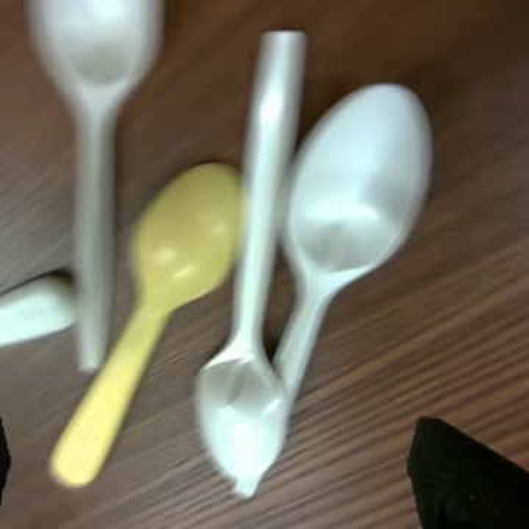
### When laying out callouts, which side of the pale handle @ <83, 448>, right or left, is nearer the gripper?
right

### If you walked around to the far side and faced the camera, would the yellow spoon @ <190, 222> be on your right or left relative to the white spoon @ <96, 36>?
left

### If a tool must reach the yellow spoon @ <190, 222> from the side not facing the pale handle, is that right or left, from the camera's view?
right

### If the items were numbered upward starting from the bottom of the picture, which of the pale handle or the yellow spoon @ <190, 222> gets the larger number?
the yellow spoon

